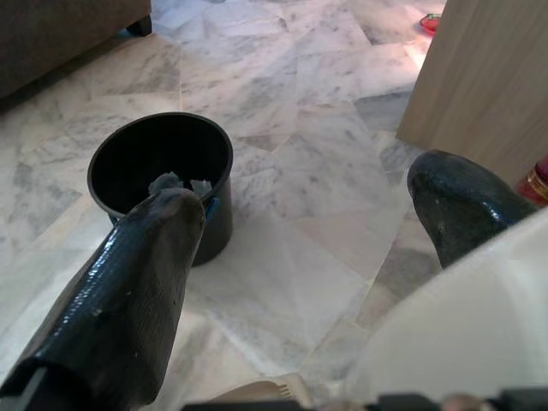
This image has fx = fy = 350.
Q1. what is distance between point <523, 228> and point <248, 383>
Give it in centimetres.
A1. 74.1 cm

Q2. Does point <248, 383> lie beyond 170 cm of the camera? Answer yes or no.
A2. No

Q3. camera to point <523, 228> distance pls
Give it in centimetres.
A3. 8.3 cm

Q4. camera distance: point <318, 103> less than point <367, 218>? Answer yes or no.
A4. No

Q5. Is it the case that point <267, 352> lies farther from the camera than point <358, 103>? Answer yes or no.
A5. No

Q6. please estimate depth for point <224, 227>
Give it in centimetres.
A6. 82.2 cm

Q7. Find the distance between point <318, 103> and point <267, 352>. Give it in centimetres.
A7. 84.6 cm

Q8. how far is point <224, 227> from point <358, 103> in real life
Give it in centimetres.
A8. 70.6 cm

